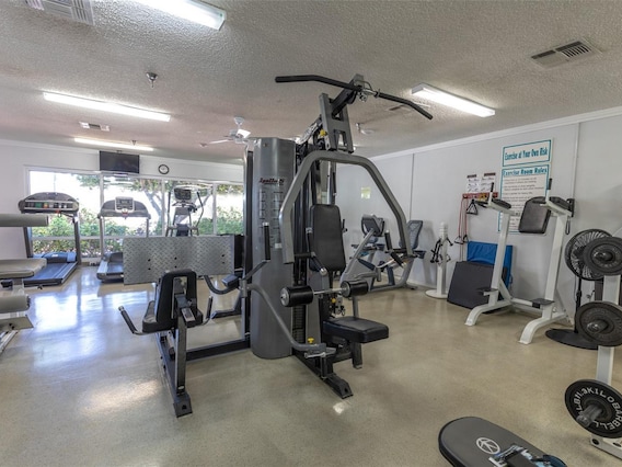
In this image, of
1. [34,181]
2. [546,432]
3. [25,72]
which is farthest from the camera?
[34,181]

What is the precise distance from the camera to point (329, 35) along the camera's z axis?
218 cm

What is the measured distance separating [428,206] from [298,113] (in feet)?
10.3

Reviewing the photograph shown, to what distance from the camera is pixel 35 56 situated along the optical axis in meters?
2.59

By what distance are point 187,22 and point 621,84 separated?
3889 mm

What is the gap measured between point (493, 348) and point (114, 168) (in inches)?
319

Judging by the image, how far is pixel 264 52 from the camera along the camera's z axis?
95.1 inches

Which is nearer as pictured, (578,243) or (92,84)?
(578,243)

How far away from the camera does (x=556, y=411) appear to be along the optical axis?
6.96ft

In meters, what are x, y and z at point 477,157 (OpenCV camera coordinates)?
(2.70, -1.23, 4.84)

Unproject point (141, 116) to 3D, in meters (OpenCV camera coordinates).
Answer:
(-2.31, -1.59, 4.13)

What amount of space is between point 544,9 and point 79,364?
173 inches

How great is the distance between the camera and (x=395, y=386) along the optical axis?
2.42m

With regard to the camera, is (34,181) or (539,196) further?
(34,181)

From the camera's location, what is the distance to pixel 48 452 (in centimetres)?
172

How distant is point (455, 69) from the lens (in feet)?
8.71

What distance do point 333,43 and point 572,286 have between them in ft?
13.7

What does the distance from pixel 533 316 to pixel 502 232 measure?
1340mm

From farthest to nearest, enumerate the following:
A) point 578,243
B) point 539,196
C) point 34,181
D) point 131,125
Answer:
point 34,181 → point 131,125 → point 539,196 → point 578,243

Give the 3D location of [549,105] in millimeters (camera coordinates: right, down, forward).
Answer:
(2747, -1471, 3440)

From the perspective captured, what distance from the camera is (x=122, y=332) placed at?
3.37 m

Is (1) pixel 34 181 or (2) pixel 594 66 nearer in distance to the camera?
(2) pixel 594 66

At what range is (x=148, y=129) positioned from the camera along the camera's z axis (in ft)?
16.3
